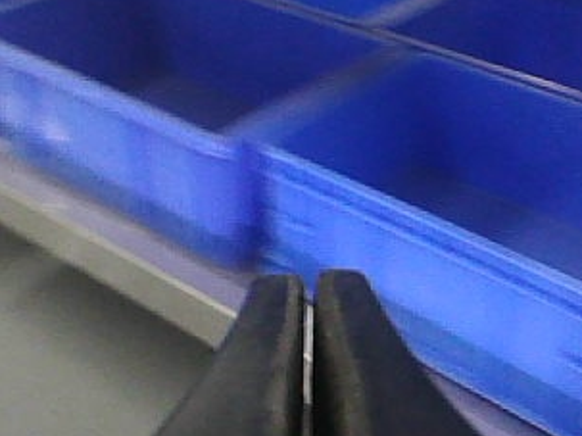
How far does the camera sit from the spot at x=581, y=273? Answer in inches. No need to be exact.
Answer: roughly 41 in
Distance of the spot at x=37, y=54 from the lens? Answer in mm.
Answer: roughly 1120 mm
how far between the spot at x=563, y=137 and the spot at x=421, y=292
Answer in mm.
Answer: roughly 390 mm
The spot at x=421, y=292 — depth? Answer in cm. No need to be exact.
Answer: roughly 80 cm
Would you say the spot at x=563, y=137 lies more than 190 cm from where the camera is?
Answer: no
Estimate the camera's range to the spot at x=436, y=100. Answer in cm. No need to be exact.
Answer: roughly 118 cm
